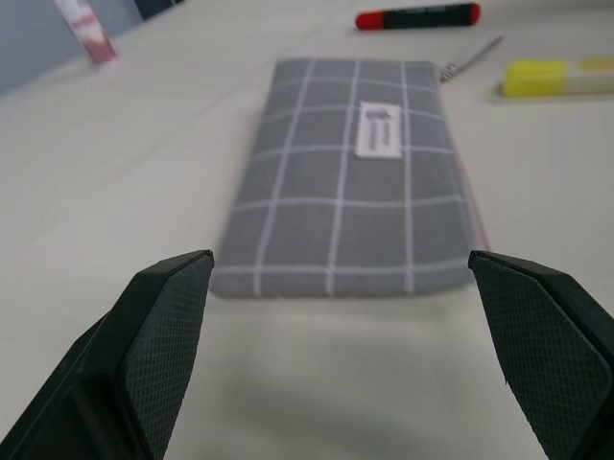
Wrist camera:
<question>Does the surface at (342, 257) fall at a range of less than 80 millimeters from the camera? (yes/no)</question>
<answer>no</answer>
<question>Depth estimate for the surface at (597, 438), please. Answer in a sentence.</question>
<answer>It's 60 millimeters away.</answer>
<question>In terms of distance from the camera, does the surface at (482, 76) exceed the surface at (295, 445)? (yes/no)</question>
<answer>yes</answer>
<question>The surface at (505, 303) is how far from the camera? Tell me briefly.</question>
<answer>Maybe 85 millimeters.</answer>
